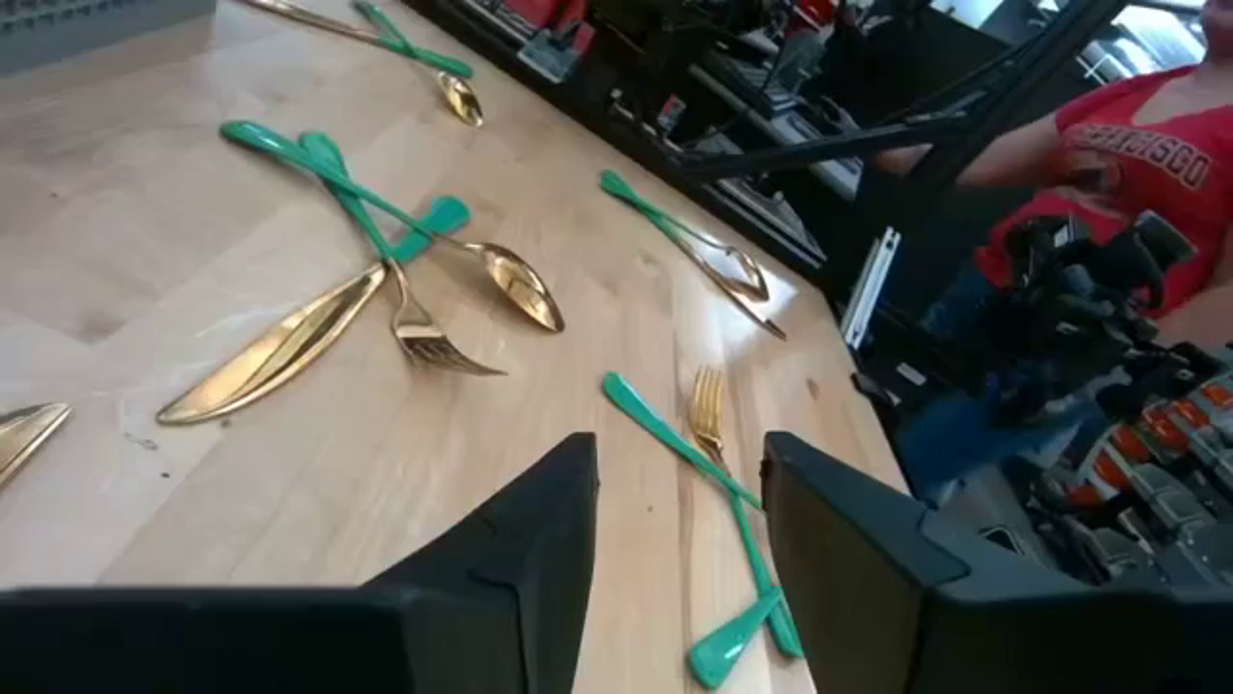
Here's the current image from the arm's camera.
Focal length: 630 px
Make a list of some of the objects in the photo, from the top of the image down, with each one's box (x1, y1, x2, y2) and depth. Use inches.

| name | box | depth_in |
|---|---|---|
| green handled gold spoon | [241, 0, 484, 127] | 19.8 |
| green handled gold spoon | [220, 121, 564, 332] | 13.5 |
| green handled gold spoon | [601, 170, 769, 303] | 23.7 |
| green handled gold knife | [158, 262, 385, 424] | 9.3 |
| green handled gold fork | [688, 366, 803, 657] | 15.1 |
| green handled gold knife | [0, 403, 71, 488] | 6.7 |

